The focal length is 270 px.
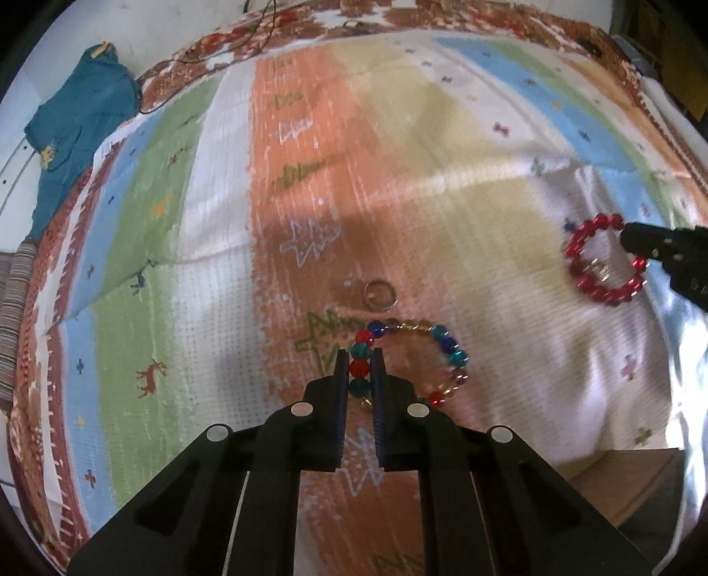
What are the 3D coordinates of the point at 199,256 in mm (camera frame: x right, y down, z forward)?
(-118, -26, 176)

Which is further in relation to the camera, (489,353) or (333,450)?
(489,353)

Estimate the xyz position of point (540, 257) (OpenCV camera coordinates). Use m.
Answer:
(0.122, -0.023, 0.153)

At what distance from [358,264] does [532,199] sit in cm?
14.2

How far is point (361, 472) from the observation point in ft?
0.387

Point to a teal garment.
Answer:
[75, 128]

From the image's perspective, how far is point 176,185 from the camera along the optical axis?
0.213 metres

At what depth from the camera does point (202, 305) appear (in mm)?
162

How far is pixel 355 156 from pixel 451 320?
0.145 m

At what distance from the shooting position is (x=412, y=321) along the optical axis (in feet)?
0.492

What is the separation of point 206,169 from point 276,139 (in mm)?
75

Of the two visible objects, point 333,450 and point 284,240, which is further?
point 284,240

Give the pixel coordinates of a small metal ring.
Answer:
[379,293]

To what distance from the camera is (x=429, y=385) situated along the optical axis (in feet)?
0.446

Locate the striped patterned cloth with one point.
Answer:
(398, 155)

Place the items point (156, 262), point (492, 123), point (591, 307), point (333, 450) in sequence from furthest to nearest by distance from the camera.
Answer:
point (492, 123), point (156, 262), point (591, 307), point (333, 450)

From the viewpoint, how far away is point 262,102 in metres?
0.250

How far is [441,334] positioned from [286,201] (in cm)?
14.0

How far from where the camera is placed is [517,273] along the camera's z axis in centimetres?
15.2

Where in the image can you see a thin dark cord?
(195, 60)

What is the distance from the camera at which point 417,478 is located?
116mm
